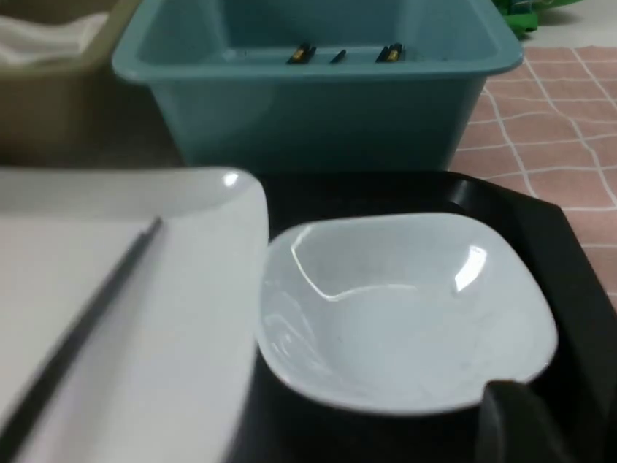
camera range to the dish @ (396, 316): 350mm
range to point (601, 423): 251mm
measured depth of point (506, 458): 86mm
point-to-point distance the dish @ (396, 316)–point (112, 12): 276mm
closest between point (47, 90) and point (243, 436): point (243, 436)
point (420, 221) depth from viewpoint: 380mm
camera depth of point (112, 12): 448mm
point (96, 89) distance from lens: 420mm
